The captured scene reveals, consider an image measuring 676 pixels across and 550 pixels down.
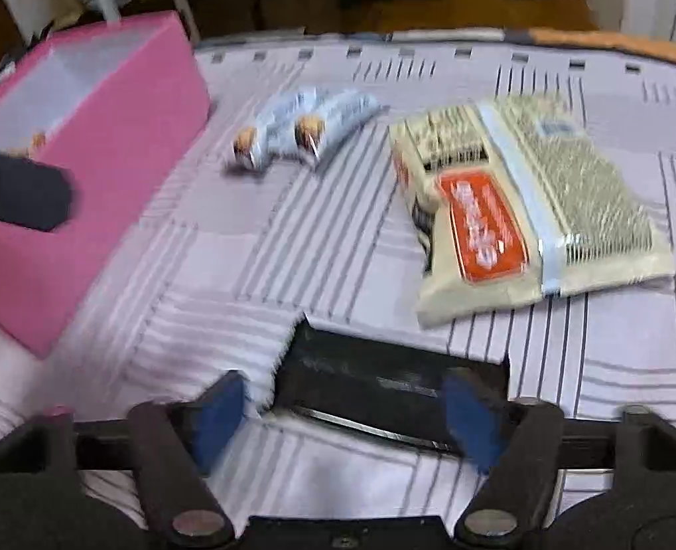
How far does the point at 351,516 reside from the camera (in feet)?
0.720

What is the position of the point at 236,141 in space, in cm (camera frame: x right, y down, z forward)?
(-7.8, -10.2, 36.5)

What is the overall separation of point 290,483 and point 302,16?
159.7 centimetres

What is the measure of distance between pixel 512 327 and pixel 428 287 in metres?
0.054

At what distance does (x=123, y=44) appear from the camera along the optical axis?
0.421 metres

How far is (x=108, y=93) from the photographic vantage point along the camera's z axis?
319 mm

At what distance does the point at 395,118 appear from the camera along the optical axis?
38.6 centimetres

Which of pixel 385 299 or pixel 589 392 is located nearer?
pixel 589 392

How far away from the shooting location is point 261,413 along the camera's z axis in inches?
10.14

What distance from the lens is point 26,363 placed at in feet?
1.030

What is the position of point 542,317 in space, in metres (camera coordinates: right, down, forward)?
(0.114, 0.024, 0.260)

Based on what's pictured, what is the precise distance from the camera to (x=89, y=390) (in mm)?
289

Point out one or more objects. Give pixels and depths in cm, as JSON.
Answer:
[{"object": "flat black foil packet", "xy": [391, 392], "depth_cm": 24.0}, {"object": "glossy pink box", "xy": [113, 179], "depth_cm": 34.5}]

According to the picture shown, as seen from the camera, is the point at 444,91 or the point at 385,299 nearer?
the point at 385,299

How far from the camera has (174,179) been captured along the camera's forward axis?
39.8 centimetres

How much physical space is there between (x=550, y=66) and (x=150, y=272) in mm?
387

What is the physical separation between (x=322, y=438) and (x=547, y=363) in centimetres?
12.5

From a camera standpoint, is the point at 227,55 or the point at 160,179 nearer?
the point at 160,179
